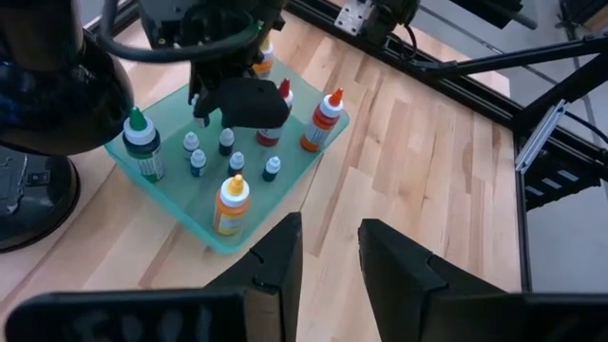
To get my fingers lined up with the yellow cap at pixel (235,186), which way and how far do I move sideways in inches? Roughly is fine. Digits only. Count left as positive.
+3
Are the jaws nearer the green cap at pixel (138,123) or the black round-based lamp stand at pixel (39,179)?
green cap
Left or right: where is the orange cap at pixel (336,96) relative to the jaws?
right
Determine whether the red-labelled bottle at pixel (326,115) is within 26 inches of the end-effector fingertips.
Yes
Do the fingers need to come up or go down in the wrist cam's view to aim at the orange cap at pixel (336,96)?
up
